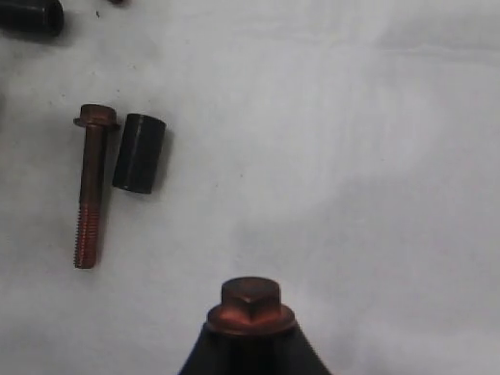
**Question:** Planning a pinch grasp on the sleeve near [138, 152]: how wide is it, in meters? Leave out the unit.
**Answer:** 0.016

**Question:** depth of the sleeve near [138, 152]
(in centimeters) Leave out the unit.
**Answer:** 19.8

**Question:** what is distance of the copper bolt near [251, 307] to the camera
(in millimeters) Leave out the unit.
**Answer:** 95

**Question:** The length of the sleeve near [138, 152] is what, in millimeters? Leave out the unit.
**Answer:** 32

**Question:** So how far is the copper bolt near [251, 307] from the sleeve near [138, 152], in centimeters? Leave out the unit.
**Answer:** 12.1

